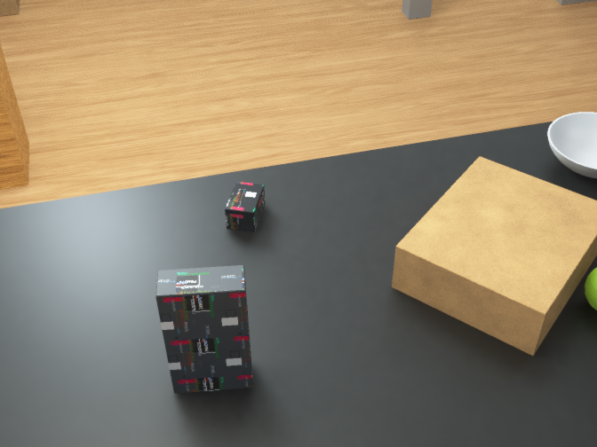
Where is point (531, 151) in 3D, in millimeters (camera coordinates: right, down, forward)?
(394, -122, 1294)

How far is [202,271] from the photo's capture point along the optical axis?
0.841 metres

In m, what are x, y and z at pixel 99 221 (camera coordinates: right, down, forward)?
(-0.302, -0.003, 1.167)

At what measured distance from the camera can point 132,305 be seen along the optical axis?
103.6cm

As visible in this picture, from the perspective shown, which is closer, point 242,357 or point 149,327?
point 242,357

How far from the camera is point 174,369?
2.939 feet

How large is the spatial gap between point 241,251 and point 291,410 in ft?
0.934

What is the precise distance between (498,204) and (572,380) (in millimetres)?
261

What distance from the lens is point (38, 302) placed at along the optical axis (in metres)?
1.041

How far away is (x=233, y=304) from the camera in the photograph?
83.2 centimetres

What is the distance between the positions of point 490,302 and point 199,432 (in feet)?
1.274

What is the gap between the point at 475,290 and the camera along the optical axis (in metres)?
0.961

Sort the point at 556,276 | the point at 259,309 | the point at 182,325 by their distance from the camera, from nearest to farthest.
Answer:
the point at 182,325, the point at 556,276, the point at 259,309

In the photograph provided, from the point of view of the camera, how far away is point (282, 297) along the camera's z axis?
104.4cm

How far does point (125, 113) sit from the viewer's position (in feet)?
8.903

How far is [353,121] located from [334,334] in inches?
68.74
